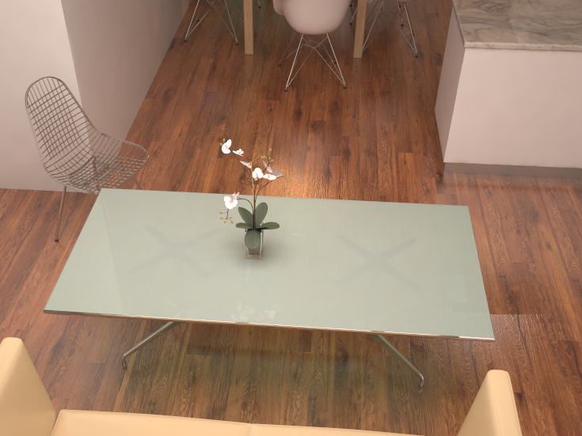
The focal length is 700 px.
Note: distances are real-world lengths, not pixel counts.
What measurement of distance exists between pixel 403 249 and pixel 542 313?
1.02 m

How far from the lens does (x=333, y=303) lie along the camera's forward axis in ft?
9.67

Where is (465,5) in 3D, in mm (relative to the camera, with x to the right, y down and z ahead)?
(1127, -1358, 4820)

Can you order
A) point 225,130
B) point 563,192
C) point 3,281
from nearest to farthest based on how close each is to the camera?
point 3,281
point 563,192
point 225,130

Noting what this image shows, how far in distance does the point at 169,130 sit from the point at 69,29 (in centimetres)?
136

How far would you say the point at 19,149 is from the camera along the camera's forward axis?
4462 mm

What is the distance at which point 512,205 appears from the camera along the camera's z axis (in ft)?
15.0

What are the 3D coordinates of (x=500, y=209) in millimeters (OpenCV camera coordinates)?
(1323, -47, 4529)

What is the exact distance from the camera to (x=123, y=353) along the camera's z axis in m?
3.44

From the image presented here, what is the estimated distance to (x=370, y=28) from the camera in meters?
6.36

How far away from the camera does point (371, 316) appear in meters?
2.89

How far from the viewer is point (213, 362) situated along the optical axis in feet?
11.2

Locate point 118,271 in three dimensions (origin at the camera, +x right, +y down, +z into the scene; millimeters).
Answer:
(-772, 235, 3096)

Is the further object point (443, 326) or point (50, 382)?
point (50, 382)

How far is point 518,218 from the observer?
4.46m

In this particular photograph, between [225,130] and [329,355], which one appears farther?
[225,130]

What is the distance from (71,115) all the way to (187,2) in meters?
3.36

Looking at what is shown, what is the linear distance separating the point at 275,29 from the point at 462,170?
2808 millimetres

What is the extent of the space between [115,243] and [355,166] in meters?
2.14

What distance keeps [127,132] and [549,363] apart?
335cm

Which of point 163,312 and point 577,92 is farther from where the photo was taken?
point 577,92

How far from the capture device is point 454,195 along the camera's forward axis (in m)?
4.65

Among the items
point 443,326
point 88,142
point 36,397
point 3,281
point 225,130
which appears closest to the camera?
point 36,397
